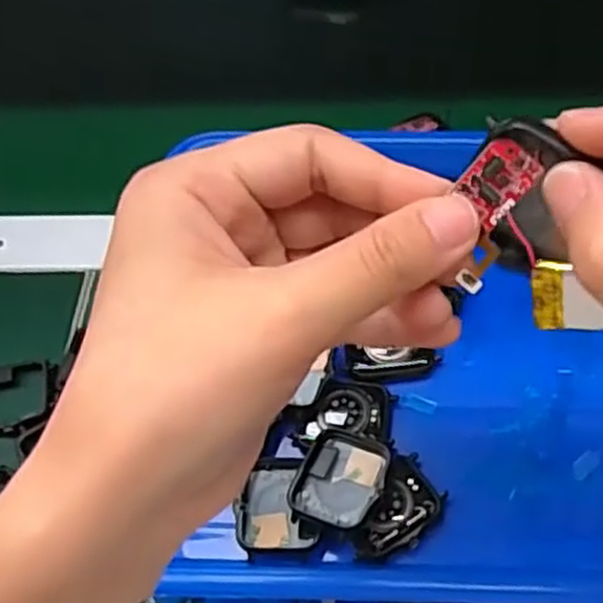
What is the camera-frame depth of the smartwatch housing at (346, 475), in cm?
33.8
